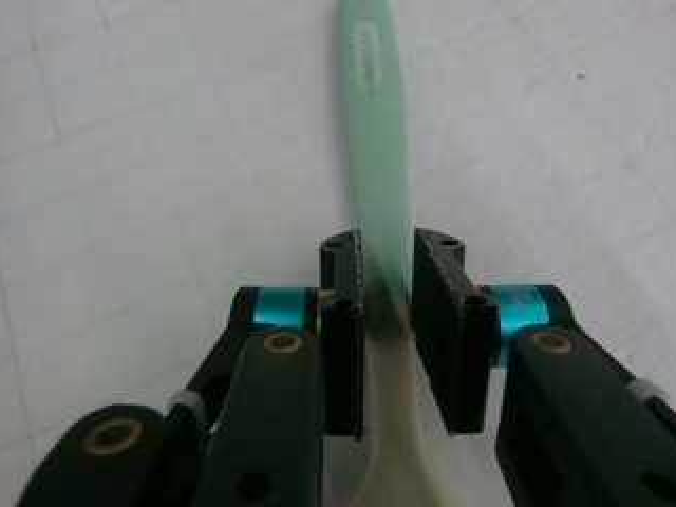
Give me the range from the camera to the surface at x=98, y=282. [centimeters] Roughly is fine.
~12 cm

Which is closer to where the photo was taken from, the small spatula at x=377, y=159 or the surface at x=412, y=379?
the surface at x=412, y=379

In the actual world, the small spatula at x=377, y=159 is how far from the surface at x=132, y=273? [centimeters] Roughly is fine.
~7 cm

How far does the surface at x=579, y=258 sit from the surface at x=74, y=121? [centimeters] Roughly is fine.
~15 cm

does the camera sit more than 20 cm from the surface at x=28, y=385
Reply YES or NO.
NO

